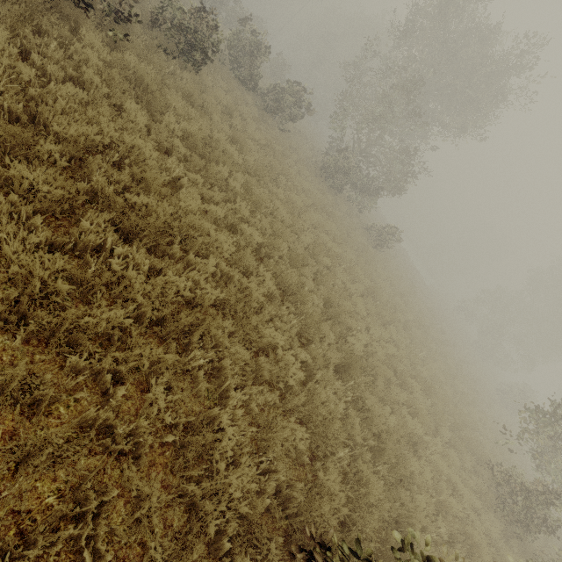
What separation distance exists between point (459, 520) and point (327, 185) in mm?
17963

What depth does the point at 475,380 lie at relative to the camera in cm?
2011

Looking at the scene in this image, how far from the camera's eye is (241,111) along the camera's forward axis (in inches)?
505

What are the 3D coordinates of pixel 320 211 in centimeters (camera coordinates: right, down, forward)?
(199, -356, 1433)

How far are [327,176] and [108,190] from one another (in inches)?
748

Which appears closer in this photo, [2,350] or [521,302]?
[2,350]

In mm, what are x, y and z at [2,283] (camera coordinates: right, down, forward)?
(-2922, 23, 2945)

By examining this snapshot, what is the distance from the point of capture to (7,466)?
7.48 feet

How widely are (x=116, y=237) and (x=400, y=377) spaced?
922 cm

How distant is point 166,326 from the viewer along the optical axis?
156 inches

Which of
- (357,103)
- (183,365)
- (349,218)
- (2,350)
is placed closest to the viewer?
(2,350)

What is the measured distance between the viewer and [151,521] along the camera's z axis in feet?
9.16

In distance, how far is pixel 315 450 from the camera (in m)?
4.78

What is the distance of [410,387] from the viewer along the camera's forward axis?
9.74m

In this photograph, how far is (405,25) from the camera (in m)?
17.0

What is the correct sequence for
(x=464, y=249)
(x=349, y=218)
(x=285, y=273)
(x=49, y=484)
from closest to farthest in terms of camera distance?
1. (x=49, y=484)
2. (x=285, y=273)
3. (x=349, y=218)
4. (x=464, y=249)

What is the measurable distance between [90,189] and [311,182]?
14363 millimetres

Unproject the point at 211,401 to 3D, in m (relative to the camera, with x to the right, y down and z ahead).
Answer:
(-1.00, 1.73, 4.02)

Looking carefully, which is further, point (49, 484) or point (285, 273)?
point (285, 273)

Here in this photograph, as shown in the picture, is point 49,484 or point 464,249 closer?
point 49,484

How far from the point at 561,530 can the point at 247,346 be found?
22250 millimetres

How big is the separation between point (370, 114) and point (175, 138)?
1573 centimetres

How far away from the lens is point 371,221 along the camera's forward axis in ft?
91.5
